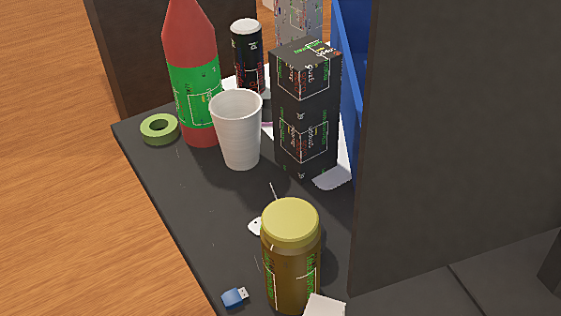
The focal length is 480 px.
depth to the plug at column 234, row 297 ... 56 cm
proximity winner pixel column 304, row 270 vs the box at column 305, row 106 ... pixel column 304, row 270
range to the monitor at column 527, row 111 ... 36 cm
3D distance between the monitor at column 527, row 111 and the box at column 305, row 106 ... 29 cm
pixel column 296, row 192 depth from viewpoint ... 69 cm
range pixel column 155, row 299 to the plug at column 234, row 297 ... 120 cm
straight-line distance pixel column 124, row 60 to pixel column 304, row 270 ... 163 cm
